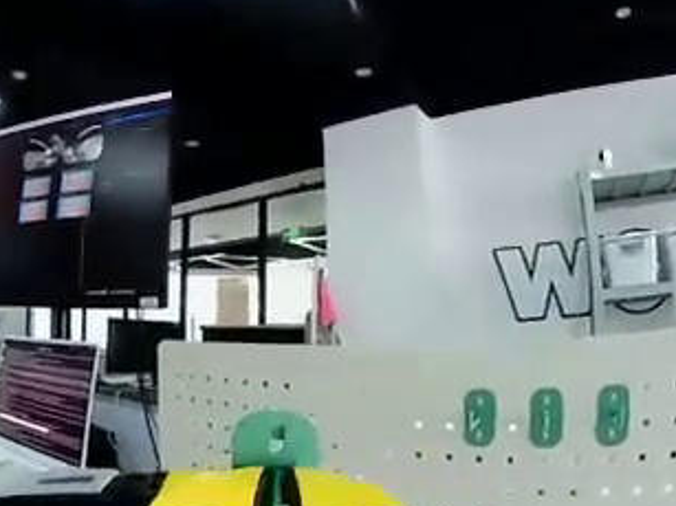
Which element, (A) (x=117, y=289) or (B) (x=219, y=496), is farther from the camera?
(A) (x=117, y=289)

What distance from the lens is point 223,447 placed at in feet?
1.462

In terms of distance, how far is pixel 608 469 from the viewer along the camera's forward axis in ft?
0.886

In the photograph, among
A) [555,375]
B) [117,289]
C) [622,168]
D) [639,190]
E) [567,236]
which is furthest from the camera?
[567,236]

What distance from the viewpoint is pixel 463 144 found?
2.958m

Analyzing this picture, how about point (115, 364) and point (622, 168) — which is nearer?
point (622, 168)

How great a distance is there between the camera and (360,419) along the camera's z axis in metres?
0.376

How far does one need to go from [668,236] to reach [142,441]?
9.646 ft

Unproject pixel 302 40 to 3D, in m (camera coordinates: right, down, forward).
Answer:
(-0.180, -1.281, 2.609)

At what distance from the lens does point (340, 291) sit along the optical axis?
2.987 meters

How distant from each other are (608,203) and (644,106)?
67.4 centimetres

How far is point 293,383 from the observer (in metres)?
0.414

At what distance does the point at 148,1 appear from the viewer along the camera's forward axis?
6.905ft

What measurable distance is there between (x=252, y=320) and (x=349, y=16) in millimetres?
2787

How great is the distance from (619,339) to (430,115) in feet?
9.887

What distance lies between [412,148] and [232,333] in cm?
218.9

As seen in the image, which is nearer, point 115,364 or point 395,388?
point 395,388

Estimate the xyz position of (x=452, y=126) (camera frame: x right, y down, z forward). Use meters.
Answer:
(0.790, -0.844, 3.018)

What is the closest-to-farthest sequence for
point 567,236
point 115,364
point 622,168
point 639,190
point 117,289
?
point 117,289 < point 622,168 < point 639,190 < point 567,236 < point 115,364

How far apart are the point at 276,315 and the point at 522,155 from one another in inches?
97.54

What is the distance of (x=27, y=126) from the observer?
71.0cm

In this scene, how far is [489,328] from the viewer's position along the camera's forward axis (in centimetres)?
269.5

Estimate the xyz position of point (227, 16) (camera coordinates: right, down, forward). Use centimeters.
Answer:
(-58.3, -134.4, 234.6)
